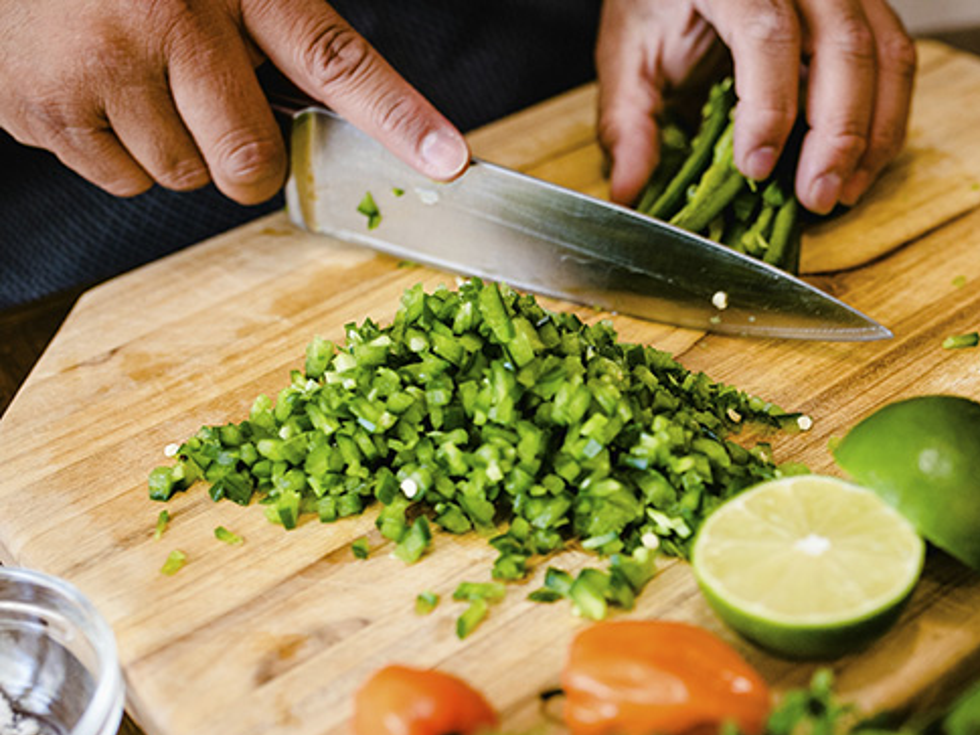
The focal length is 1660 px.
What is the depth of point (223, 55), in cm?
47.1
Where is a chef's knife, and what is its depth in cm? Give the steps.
Position in the image: (549, 241)
Opposite edges: (290, 169), (889, 335)
Size in pixels = √((889 − 290)² + (335 − 169)²) = 622 px
Actual size ≈ 18.8 cm
Distance = focal length × actual size / size in pixels = 1660 × 18.8 / 622 = 50.2 cm
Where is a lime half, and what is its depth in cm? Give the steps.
Position in the image: (808, 565)
Opposite edges: (693, 559), (920, 569)
Size in pixels = √((920 − 693)² + (569 − 559)²) = 227 px
Actual size ≈ 5.2 cm
Distance = focal length × actual size / size in pixels = 1660 × 5.2 / 227 = 38.0 cm
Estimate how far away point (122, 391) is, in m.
0.478
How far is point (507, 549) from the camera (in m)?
0.419
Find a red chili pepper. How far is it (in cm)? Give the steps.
Position in the image: (659, 685)
Opposite edges: (561, 677), (770, 693)
Size in pixels = √((770 − 561)² + (693 − 677)²) = 210 px
Actual size ≈ 4.6 cm
Distance = focal length × actual size / size in pixels = 1660 × 4.6 / 210 = 36.4 cm
